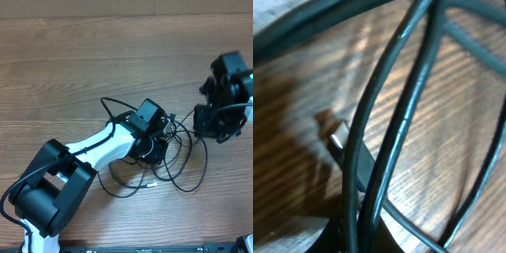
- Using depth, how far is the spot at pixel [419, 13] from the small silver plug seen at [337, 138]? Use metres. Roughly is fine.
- 0.06 meters
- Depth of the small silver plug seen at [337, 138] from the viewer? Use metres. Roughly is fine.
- 0.08 meters
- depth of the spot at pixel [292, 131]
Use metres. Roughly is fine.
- 0.08 meters
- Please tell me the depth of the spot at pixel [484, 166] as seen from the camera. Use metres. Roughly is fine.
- 0.14 meters
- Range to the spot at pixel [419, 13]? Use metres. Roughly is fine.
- 0.09 meters
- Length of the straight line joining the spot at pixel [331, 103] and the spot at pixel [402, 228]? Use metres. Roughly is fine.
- 0.08 meters
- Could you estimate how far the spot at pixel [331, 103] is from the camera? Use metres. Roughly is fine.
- 0.08 meters
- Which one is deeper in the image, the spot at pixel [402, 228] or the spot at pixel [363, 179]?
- The spot at pixel [402, 228]
